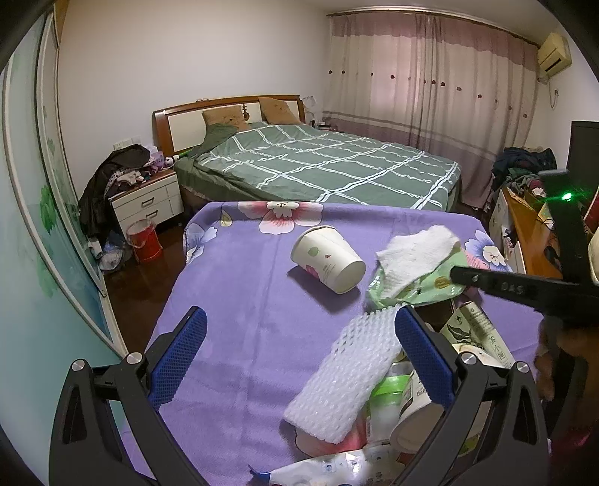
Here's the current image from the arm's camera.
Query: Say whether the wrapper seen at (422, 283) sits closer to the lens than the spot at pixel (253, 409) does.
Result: Nope.
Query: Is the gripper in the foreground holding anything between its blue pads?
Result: No, nothing between the pads
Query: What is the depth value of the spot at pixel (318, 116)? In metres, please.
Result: 3.100 m.
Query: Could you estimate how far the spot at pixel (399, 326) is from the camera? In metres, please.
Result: 0.102 m.
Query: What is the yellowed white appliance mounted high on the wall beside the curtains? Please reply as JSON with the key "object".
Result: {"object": "air conditioner"}
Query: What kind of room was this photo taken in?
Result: It was taken in a bedroom.
